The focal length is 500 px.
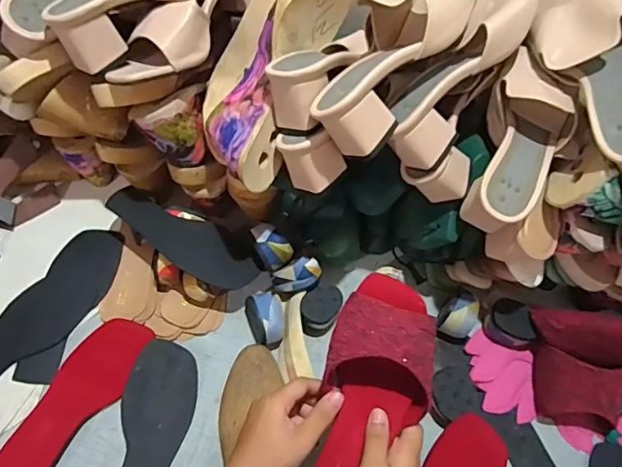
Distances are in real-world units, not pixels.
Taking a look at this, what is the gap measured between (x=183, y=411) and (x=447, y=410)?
1.005 feet

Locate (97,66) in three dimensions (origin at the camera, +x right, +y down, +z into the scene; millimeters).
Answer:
(-214, -165, 503)

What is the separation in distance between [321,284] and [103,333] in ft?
0.903

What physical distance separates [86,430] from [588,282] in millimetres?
610

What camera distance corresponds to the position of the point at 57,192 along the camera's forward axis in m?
0.687

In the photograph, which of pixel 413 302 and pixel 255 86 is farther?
pixel 255 86

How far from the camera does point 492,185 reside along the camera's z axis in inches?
19.99

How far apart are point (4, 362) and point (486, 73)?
0.633 metres

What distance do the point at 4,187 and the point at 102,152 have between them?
0.569 ft

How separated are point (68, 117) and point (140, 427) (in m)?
0.360

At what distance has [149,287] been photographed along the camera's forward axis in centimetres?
62.5

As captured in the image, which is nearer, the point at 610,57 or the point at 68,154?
the point at 610,57

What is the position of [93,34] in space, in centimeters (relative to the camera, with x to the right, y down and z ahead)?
(-21.0, -18.9, 48.6)

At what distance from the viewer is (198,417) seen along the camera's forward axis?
1.828ft

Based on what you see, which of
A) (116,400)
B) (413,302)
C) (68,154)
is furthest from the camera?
(68,154)

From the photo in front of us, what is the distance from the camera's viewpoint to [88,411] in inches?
21.44

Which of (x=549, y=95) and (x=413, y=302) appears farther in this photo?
(x=549, y=95)

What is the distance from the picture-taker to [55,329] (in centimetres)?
59.2

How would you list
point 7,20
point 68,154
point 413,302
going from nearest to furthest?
point 413,302, point 7,20, point 68,154

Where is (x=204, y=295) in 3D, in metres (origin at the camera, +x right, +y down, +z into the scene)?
(-0.132, 0.077, 0.599)

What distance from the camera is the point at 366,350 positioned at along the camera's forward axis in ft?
1.321

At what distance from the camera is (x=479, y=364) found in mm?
618

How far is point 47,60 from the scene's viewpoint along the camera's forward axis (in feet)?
1.712
